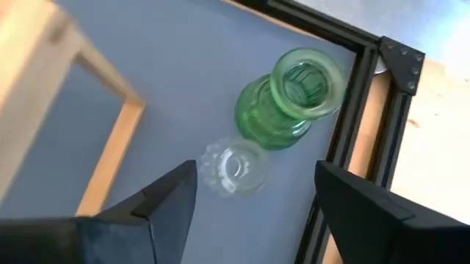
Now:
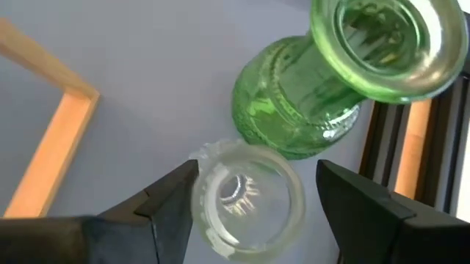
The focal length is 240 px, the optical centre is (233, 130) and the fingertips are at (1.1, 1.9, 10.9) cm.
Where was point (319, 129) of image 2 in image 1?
[289, 130]
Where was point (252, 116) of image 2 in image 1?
[247, 122]
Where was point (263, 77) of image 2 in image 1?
[251, 97]
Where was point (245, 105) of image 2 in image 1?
[243, 114]
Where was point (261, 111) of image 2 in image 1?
[253, 119]
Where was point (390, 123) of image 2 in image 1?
[348, 121]
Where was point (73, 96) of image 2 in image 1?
[130, 105]
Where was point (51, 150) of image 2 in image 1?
[116, 142]
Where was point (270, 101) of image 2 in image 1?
[258, 113]
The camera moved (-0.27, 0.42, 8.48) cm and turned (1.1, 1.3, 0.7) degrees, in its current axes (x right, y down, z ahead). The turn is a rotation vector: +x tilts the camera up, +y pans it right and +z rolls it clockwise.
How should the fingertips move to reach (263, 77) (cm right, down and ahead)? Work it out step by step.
Same point in image 1: (251, 97)
Lens distortion: small
With the camera's turn undone = (251, 97) rotated by (-1.1, -1.3, -0.7) degrees = (245, 102)
Parallax in y = 102 - 77 = 25 px
Pixels from centre = 102 - 130 = -28 px
Depth = (focal length * move down - pixels from centre * move ahead) / parallax = (240 * 0.42 - (-28) * 8.48) / 25 = (100.8 - (-237.44)) / 25 = 338.24 / 25 = 13.5 cm
Right of the camera = (x - centre x) * depth / focal length = (263 - 233) * 13.5 / 240 = 1.7 cm
Down from the camera = (y - centre y) * depth / focal length = (77 - 130) * 13.5 / 240 = -3.0 cm
From the fingertips = (right, down, depth) - fingertips = (1.7, -3.0, 13.5) - (1.1, 1.9, 10.9) = (0.6, -4.9, 2.6) cm
Between the fingers? no
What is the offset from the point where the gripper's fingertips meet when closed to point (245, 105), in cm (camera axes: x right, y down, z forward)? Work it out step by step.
Same point in image 1: (243, 114)
Lens distortion: small
With the camera's turn undone = (243, 114) rotated by (-1.1, -1.3, -0.7) degrees = (237, 119)
Parallax in y = 119 - 105 = 14 px
Pixels from centre = 119 - 130 = -11 px
Depth = (focal length * move down - pixels from centre * move ahead) / parallax = (240 * 0.42 - (-11) * 8.48) / 14 = (100.8 - (-93.28)) / 14 = 194.08 / 14 = 13.9 cm
Right of the camera = (x - centre x) * depth / focal length = (245 - 233) * 13.9 / 240 = 0.7 cm
Down from the camera = (y - centre y) * depth / focal length = (105 - 130) * 13.9 / 240 = -1.4 cm
From the fingertips = (right, down, depth) - fingertips = (0.7, -1.4, 13.9) - (1.1, 1.9, 10.9) = (-0.4, -3.3, 3.0) cm
Between the fingers? no
